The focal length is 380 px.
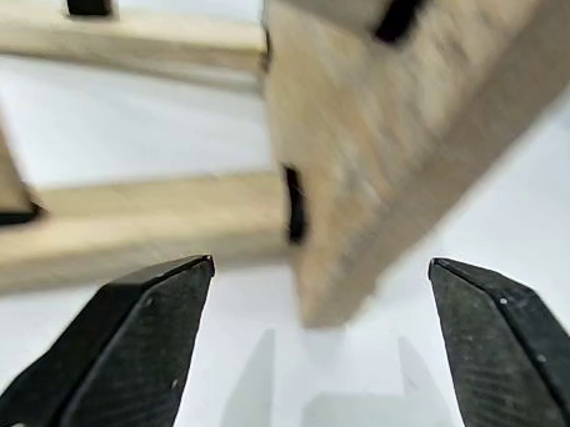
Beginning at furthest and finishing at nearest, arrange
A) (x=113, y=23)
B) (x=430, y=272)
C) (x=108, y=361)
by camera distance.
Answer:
(x=113, y=23) > (x=430, y=272) > (x=108, y=361)

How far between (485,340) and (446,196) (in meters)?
0.044

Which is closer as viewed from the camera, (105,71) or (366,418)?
(366,418)

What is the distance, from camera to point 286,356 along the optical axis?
0.498ft

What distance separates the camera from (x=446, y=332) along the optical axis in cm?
8.4

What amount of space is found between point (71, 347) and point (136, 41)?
0.225 m

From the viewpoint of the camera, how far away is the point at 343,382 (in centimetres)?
14.7

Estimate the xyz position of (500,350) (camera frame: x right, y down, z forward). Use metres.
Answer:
(0.037, 0.023, 0.059)

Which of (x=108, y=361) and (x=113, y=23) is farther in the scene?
(x=113, y=23)

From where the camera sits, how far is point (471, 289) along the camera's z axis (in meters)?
0.071

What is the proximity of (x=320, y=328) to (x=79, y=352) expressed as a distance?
114 millimetres

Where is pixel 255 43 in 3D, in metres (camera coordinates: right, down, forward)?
(-0.017, -0.106, 0.252)

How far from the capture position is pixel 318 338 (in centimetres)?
15.9

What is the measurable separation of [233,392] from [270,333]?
2.7 centimetres

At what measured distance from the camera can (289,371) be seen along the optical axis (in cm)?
14.8

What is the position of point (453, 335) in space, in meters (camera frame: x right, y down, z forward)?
(0.038, 0.028, 0.080)

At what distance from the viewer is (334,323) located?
15.8 centimetres

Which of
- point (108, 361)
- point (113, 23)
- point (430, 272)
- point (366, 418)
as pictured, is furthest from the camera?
point (113, 23)

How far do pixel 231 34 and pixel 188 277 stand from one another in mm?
206

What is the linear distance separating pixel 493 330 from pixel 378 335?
107 mm

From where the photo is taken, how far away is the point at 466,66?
0.245ft

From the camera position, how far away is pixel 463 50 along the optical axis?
0.248 ft

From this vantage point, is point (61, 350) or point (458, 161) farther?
point (458, 161)
